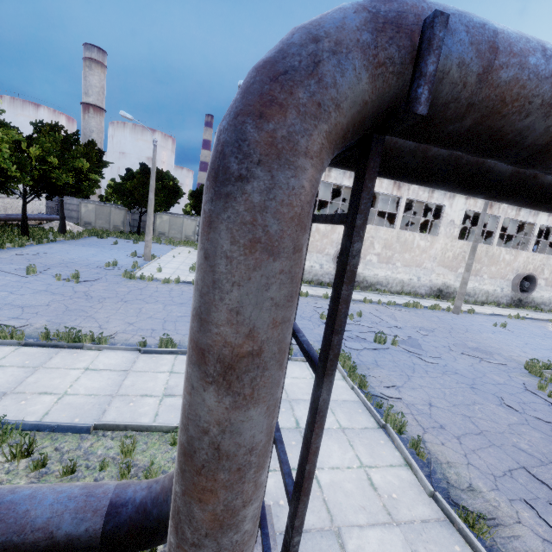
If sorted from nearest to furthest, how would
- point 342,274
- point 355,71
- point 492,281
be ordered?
point 355,71, point 342,274, point 492,281

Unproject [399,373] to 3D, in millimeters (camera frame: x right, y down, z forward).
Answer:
(4155, 3286, 9266)

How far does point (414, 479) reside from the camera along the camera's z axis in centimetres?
515

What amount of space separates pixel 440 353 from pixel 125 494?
12.4 meters

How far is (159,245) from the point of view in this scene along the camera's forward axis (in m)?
31.3

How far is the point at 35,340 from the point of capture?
7836 mm

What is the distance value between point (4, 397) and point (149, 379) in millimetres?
2673

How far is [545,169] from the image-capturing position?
1.76 meters

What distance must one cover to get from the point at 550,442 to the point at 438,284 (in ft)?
63.6

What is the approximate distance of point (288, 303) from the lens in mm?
1419

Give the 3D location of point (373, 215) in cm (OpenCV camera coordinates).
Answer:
(888, -552, 2505)

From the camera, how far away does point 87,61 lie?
71062mm

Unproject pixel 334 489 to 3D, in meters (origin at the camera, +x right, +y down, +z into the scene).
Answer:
(0.99, 3.62, 4.68)

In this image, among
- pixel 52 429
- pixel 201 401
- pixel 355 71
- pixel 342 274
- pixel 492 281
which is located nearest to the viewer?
pixel 355 71

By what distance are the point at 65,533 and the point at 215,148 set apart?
362cm

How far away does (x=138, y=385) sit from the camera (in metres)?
6.59

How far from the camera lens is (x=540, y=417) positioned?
784 cm

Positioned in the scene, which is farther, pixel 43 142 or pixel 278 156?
pixel 43 142

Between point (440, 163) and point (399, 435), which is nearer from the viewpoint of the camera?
point (440, 163)

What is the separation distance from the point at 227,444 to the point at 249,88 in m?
1.72

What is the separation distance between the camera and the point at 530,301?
2670 centimetres

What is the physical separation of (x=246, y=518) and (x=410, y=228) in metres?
34.9
